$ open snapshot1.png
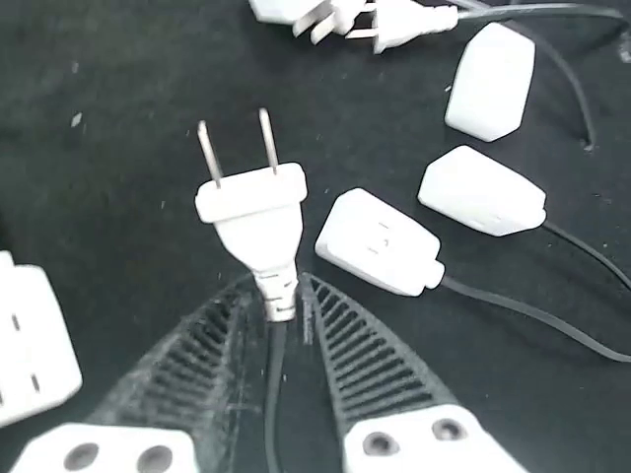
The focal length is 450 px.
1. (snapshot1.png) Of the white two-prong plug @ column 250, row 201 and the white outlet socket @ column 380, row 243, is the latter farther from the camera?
Yes.
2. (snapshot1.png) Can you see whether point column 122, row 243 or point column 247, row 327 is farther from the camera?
Point column 122, row 243.
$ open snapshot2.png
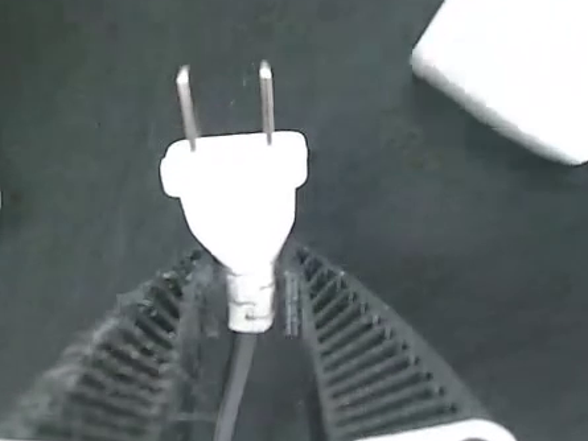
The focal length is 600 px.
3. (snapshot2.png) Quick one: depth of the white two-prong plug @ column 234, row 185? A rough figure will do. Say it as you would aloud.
Twelve centimetres.
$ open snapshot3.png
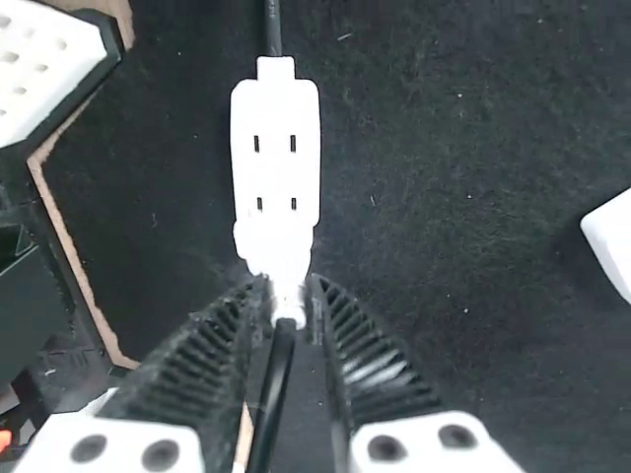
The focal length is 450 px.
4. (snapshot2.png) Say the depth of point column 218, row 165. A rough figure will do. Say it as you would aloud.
Twelve centimetres.
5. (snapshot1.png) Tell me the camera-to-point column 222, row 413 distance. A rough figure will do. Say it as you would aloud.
Nine centimetres.
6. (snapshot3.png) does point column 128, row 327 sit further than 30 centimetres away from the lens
No.
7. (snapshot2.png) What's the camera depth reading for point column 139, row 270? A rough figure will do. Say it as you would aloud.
Sixteen centimetres.
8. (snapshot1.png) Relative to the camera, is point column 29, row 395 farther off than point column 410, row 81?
No.
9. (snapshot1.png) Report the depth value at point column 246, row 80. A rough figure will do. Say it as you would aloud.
Twenty centimetres.
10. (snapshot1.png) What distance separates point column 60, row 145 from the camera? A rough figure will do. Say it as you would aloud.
Eighteen centimetres.
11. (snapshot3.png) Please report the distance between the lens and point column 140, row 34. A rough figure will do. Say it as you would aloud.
Fifteen centimetres.
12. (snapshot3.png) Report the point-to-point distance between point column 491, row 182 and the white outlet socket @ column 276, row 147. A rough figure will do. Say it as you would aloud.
Eight centimetres.
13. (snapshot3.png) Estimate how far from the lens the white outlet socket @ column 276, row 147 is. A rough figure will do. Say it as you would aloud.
Fourteen centimetres.
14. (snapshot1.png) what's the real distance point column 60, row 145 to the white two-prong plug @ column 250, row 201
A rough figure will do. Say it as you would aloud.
Twelve centimetres.
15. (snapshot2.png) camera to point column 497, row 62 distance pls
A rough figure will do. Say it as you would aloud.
Thirteen centimetres.
